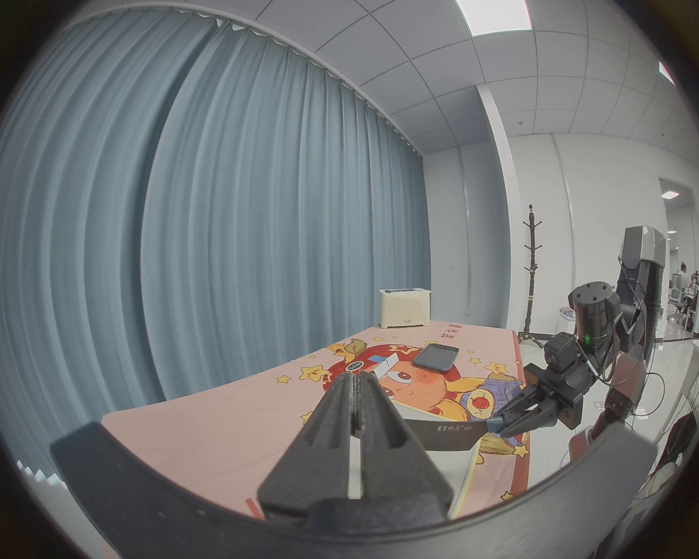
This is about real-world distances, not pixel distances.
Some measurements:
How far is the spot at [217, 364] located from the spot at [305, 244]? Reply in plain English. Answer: Around 0.855 m.
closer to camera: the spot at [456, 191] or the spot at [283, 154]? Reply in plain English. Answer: The spot at [283, 154] is nearer.
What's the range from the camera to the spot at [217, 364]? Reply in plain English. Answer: About 0.788 m.
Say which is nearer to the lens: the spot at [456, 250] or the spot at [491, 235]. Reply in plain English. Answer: The spot at [491, 235] is in front.
